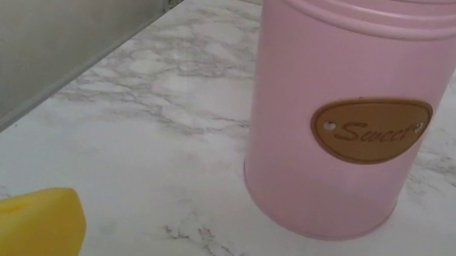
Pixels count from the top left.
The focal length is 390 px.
### How far left or right of the fingertips is the pink tin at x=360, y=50?
Something like 3.1 centimetres right.

### Need depth of the pink tin from the camera.
It's 15.8 centimetres away.

